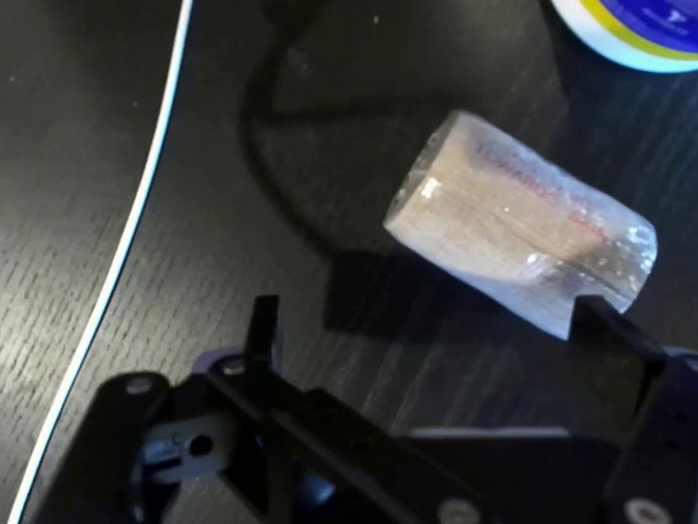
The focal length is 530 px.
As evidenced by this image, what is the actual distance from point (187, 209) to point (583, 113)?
0.16 meters

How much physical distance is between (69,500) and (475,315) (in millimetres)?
166

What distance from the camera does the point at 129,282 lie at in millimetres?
205

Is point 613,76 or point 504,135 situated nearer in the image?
point 504,135

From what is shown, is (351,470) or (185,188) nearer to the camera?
(351,470)

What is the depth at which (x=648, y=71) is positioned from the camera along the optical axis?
218mm

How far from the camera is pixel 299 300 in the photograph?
0.21 m

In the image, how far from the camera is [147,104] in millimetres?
204

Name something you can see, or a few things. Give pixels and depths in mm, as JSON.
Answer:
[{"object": "plastic-wrapped tan roll", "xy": [519, 225], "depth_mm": 170}, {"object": "Lysol bottle", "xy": [675, 29], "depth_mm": 180}, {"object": "desk", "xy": [20, 241], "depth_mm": 202}]

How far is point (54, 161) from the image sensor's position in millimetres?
202

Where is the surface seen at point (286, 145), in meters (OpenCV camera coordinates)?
(-0.024, -0.046, 0.208)

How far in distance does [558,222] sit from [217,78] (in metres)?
0.14

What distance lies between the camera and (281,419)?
3.58 inches

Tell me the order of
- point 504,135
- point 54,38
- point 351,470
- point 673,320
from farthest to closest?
point 673,320 → point 54,38 → point 504,135 → point 351,470

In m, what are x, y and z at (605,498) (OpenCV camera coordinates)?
(0.035, 0.033, 0.075)

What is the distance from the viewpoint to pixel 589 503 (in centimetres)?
8.3

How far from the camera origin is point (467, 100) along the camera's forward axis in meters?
0.21

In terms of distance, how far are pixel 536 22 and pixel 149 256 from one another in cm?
17.8
